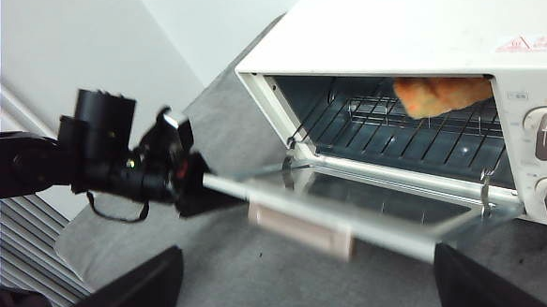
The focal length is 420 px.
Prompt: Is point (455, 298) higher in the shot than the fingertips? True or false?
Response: False

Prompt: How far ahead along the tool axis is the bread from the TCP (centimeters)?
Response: 27.1 cm

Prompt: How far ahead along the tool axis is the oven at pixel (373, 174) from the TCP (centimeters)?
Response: 36.1 cm

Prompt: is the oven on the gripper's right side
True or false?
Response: True

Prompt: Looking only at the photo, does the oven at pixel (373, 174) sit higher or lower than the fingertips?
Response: Higher

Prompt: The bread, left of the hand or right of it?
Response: Right

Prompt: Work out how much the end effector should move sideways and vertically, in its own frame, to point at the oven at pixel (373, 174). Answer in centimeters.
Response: Right: 7.9 cm; down: 13.2 cm

